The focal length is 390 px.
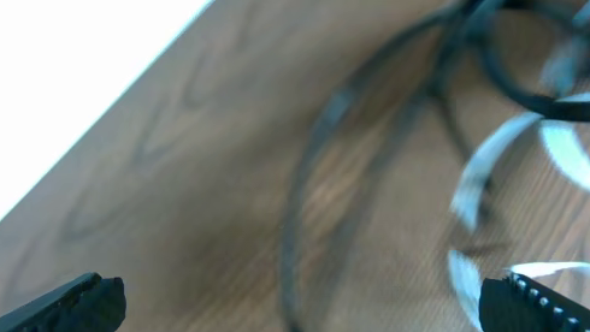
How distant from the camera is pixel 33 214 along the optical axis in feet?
1.53

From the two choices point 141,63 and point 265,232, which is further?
point 141,63

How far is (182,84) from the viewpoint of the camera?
50.8cm

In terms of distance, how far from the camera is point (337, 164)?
0.41 metres

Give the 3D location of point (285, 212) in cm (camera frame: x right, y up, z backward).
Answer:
(-0.9, -4.7, -39.6)

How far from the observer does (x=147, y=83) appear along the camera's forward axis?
0.52 metres

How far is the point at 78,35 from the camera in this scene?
0.45 m

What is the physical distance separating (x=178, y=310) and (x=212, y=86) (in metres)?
0.27

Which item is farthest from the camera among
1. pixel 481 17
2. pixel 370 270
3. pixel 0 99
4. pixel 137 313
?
pixel 481 17

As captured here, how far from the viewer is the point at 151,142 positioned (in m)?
0.48

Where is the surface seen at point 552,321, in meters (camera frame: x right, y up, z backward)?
(0.048, -0.029, -0.071)

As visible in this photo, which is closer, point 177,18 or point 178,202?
point 178,202

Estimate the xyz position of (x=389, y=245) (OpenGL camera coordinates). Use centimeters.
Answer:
(8.7, -7.3, -35.8)

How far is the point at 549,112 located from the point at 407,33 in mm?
180

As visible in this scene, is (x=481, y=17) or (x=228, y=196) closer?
(x=228, y=196)

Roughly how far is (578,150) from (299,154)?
0.27 meters

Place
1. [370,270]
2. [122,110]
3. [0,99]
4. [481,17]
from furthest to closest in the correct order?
[122,110]
[481,17]
[0,99]
[370,270]

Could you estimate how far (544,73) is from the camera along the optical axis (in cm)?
39.9

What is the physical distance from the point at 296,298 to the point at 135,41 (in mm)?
381

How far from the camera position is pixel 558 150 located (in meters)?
0.36

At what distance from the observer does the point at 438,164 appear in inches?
15.06

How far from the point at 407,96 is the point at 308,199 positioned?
157 mm

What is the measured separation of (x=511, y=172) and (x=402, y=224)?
114mm
